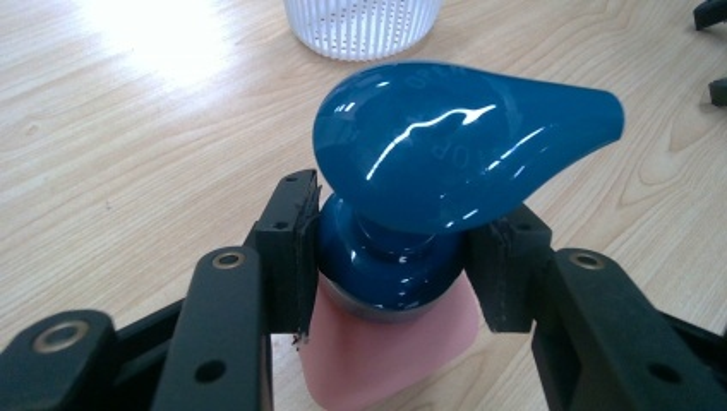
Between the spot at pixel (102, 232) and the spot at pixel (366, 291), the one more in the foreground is the spot at pixel (366, 291).
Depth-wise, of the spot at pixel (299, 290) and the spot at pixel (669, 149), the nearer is the spot at pixel (299, 290).
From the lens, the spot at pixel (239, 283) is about 2.7 inches away.
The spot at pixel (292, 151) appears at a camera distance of 10.1 inches.
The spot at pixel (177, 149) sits 10.0 inches from the camera.
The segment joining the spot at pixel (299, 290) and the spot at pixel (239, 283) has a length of 0.7 inches.
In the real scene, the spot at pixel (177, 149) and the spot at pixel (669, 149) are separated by 14.0 inches, point to point.
